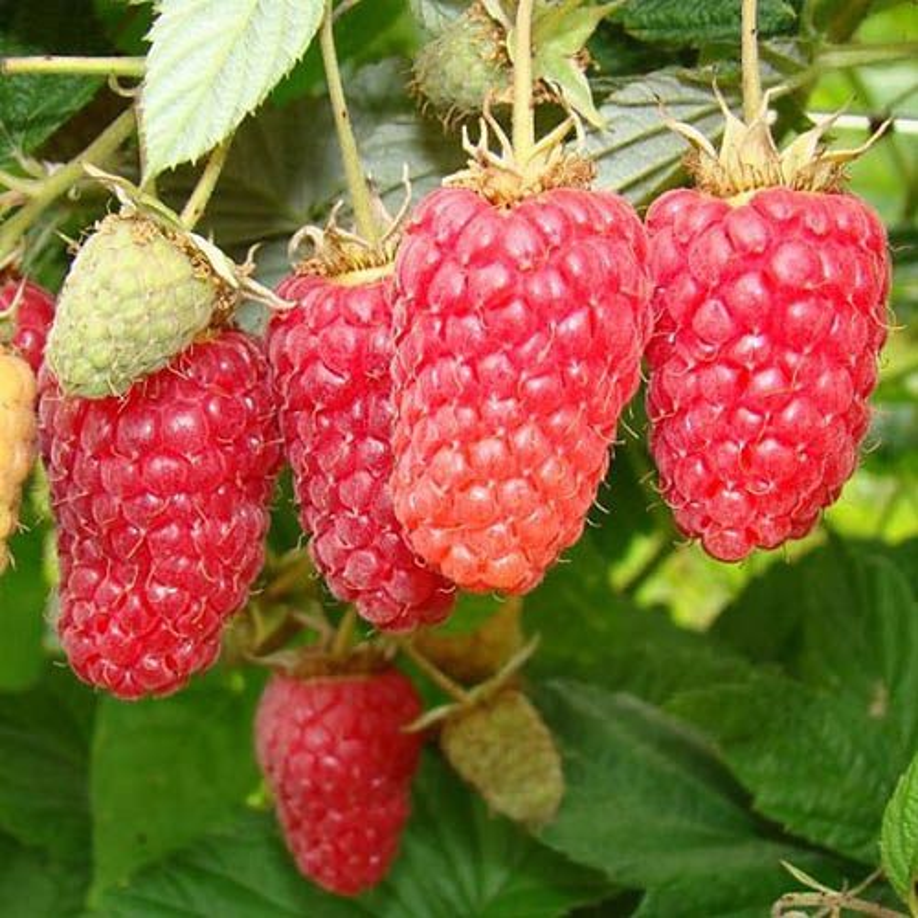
1. Does the raspberry at (513, 375) appear closer to the camera than the green leaf at (658, 808) in this picture?
Options: Yes | No
Yes
2. the raspberry leaf at (803, 757) vs the berry stem at (204, 186), which is further away
Options: the berry stem | the raspberry leaf
the raspberry leaf
3. In terms of distance from the camera, does point (762, 474) exceed point (254, 166)?
Options: No | Yes
No
